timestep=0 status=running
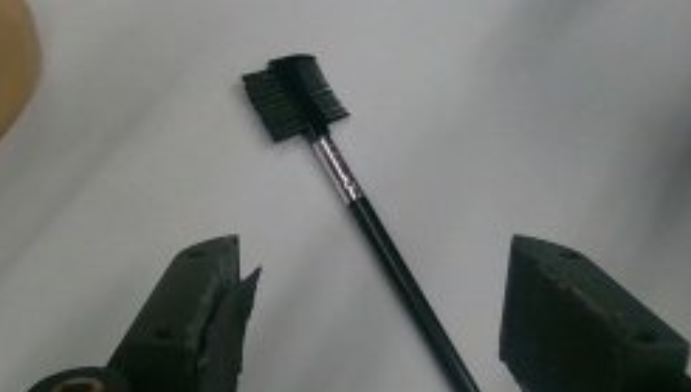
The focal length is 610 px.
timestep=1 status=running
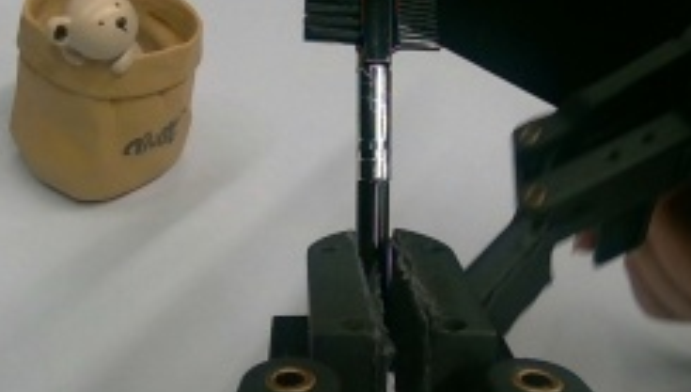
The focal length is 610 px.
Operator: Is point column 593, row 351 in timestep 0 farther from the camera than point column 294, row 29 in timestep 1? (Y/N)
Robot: N
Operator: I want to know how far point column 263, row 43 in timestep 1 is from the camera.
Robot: 17.2 in
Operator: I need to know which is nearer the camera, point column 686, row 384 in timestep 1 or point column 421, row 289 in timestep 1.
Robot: Point column 421, row 289 in timestep 1
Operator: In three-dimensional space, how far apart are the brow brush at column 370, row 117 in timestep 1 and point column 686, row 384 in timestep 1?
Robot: 12.4 in
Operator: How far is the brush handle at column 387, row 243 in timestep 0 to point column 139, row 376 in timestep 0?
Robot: 4.3 in
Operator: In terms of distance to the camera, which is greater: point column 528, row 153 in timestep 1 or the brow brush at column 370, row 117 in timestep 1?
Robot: Point column 528, row 153 in timestep 1
